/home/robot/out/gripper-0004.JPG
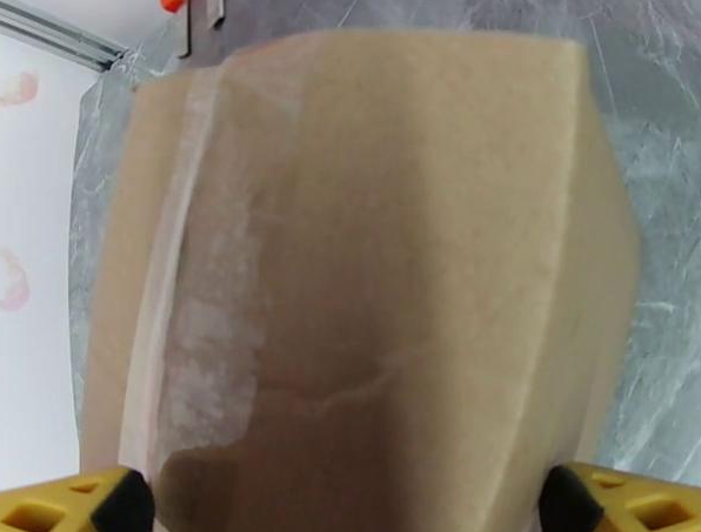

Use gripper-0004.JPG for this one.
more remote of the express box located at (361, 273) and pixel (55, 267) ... pixel (55, 267)
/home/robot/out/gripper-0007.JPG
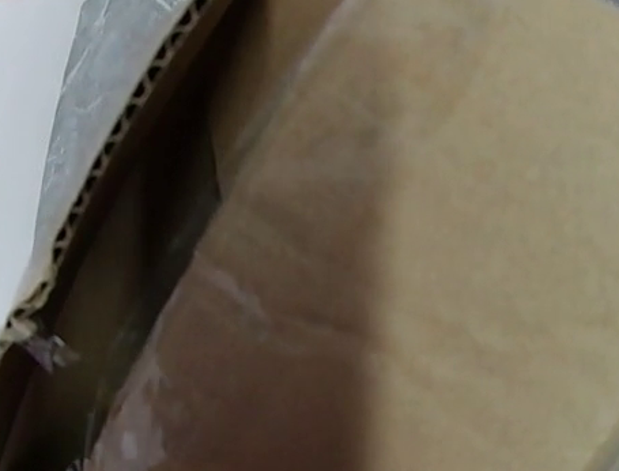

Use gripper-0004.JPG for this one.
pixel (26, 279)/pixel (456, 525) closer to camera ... pixel (456, 525)
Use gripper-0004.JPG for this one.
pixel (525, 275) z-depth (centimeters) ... 7
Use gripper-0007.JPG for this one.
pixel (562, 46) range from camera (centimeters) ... 7
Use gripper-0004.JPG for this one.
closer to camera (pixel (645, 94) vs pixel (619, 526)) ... pixel (619, 526)
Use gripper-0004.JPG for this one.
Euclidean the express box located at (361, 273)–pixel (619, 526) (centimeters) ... 6
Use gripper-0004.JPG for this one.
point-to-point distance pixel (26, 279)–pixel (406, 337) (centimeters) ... 51
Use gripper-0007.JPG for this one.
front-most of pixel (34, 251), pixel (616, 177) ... pixel (616, 177)
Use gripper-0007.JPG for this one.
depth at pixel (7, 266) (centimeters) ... 46
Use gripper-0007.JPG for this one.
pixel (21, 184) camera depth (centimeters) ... 48
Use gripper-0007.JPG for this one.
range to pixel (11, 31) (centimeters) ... 48
